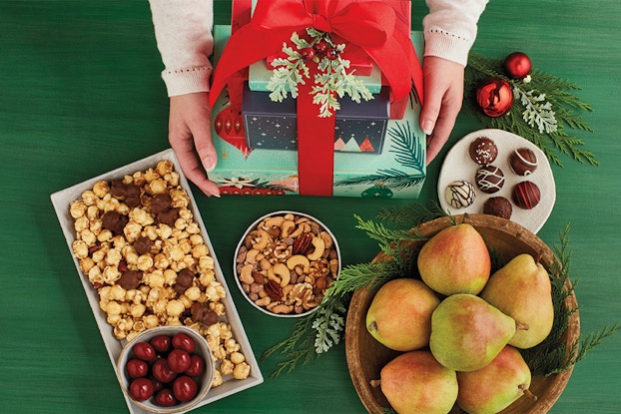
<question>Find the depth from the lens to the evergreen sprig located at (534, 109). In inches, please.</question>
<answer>It's 41.7 inches away.</answer>
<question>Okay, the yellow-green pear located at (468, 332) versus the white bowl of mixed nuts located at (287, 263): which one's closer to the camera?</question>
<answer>Should be the yellow-green pear.</answer>
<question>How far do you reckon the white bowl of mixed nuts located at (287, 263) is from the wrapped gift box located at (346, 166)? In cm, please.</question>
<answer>Estimated: 13.9 centimeters.</answer>
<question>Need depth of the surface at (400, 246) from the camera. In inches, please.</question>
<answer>I'd estimate 36.2 inches.</answer>
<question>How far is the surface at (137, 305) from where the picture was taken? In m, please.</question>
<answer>Roughly 0.994 meters from the viewpoint.</answer>
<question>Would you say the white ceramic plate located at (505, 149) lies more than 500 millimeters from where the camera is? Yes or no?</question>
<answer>Yes.</answer>
